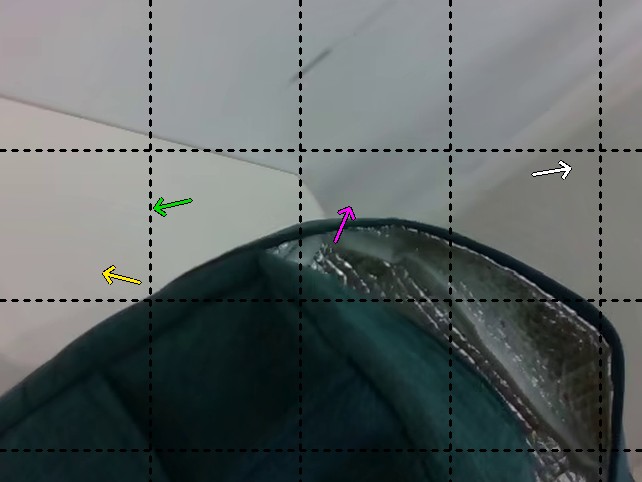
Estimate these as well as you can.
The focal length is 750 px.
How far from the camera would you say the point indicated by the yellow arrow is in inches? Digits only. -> 18.2
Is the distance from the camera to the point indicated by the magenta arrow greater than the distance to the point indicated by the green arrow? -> yes
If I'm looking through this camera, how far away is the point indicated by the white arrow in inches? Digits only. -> 65.6
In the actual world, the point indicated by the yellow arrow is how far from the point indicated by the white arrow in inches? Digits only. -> 54.9
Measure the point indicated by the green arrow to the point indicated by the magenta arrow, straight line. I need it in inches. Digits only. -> 24.4
